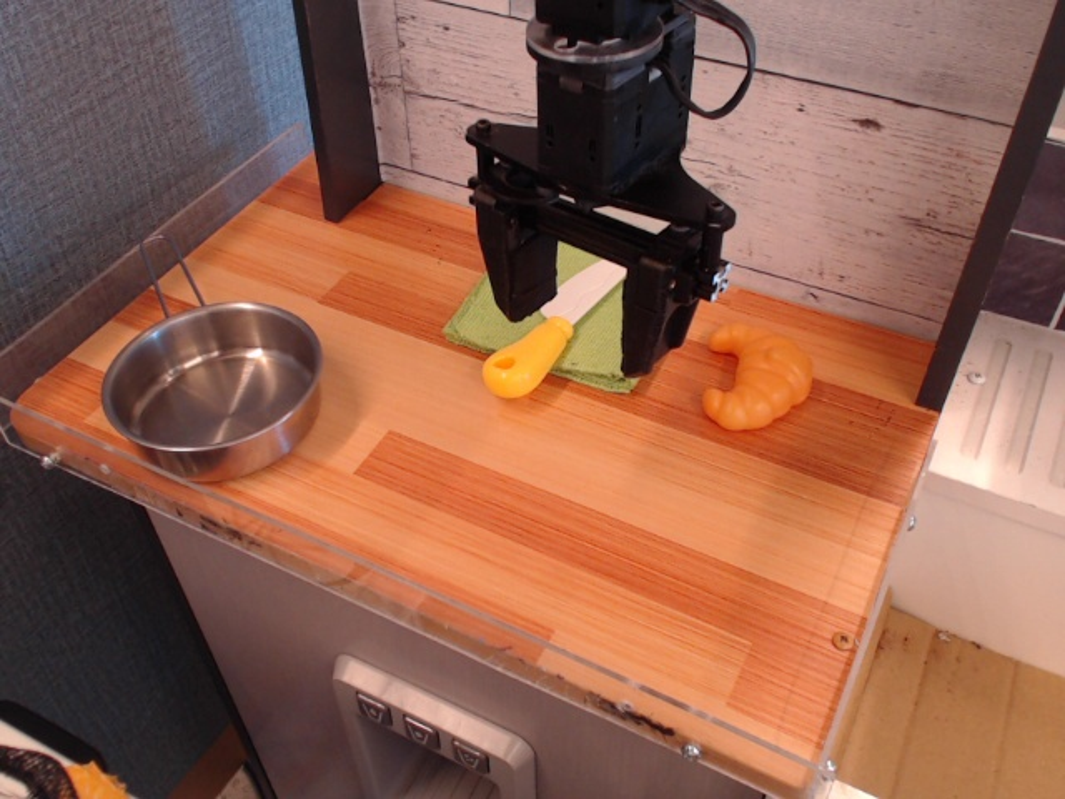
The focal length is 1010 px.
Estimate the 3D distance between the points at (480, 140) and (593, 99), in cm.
5.9
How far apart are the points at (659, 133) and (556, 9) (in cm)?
5.5
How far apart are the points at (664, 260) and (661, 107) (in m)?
0.05
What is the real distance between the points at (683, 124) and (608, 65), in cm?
5.5
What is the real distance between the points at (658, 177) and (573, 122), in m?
0.03
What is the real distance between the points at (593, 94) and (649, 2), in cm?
2.9
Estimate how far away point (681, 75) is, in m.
0.32
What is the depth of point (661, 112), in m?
0.32
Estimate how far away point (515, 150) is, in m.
0.34
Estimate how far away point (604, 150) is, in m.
0.30
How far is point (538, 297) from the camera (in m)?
0.38
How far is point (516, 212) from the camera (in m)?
0.35
